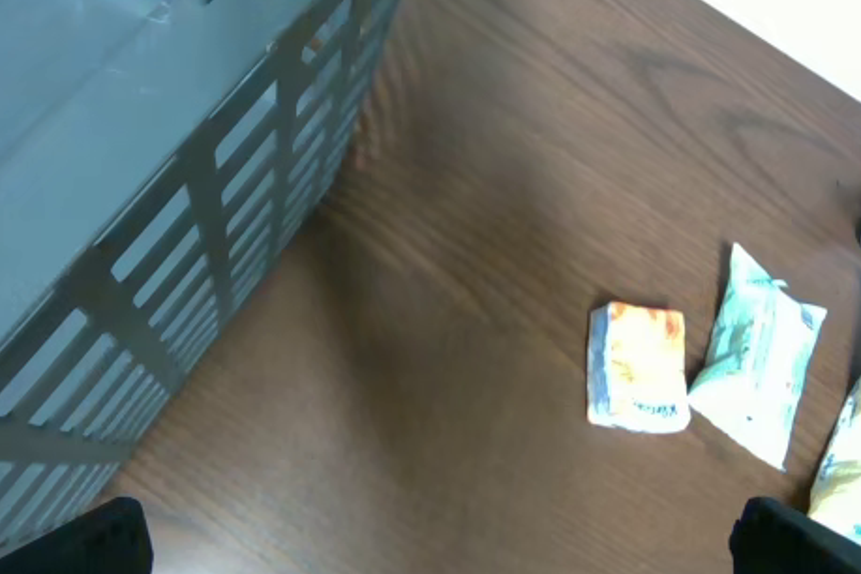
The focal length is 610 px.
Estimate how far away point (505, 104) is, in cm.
42.8
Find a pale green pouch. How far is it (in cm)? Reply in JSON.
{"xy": [745, 391], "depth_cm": 36.3}
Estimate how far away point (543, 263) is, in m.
0.398
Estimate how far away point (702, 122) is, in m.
0.463
